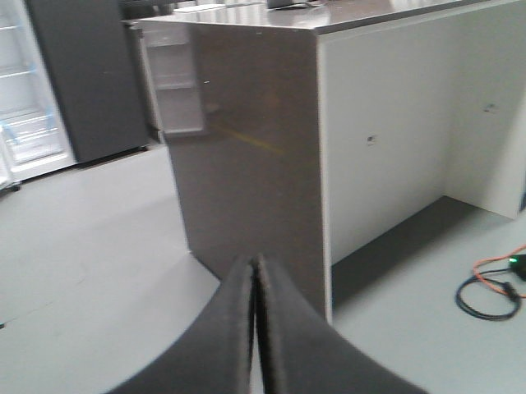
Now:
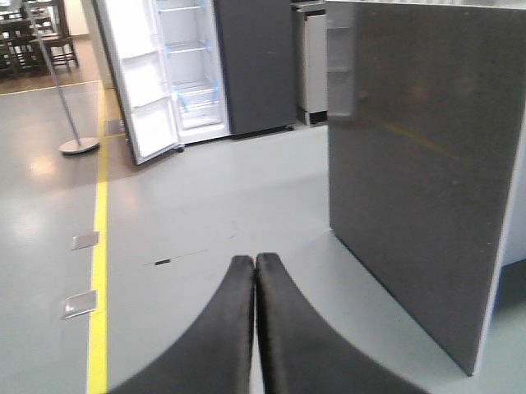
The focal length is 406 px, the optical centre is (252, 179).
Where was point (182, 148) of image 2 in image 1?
[18, 185]
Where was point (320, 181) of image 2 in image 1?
[177, 201]
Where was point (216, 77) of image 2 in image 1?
[49, 102]
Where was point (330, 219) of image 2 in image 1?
[187, 241]
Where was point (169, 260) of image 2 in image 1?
[4, 325]
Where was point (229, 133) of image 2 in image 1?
[74, 162]
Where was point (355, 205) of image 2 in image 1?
[206, 224]
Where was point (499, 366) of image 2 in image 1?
hidden
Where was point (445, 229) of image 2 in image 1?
[281, 237]
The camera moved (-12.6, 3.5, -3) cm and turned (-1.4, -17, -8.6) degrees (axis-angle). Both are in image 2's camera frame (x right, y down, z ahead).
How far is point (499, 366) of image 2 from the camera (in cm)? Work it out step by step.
In image 1: hidden, so can't triangulate
Depth ≈ 109.0 cm
